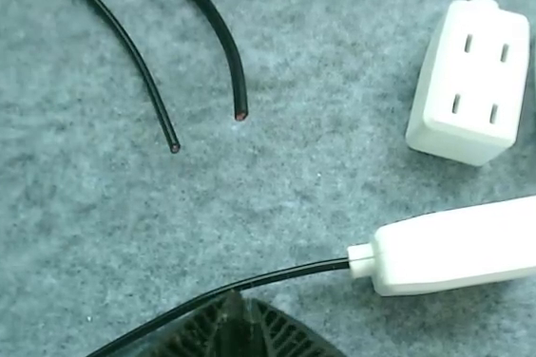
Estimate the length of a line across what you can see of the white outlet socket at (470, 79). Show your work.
Actual size ≈ 3.2 cm
Endpoints: (421, 68), (524, 91)
Apparent size = √((524 − 421)² + (91 − 68)²) = 106 px
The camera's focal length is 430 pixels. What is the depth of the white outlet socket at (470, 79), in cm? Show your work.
Depth = focal length × actual size / apparent size = 430 × 3.2 / 106 = 13.0 cm
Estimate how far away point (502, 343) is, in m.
0.137
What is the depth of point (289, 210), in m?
0.147
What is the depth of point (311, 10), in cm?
16.3
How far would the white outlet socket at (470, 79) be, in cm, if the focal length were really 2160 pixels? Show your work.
Depth = focal length × actual size / apparent size = 2160 × 3.2 / 106 = 65.2 cm
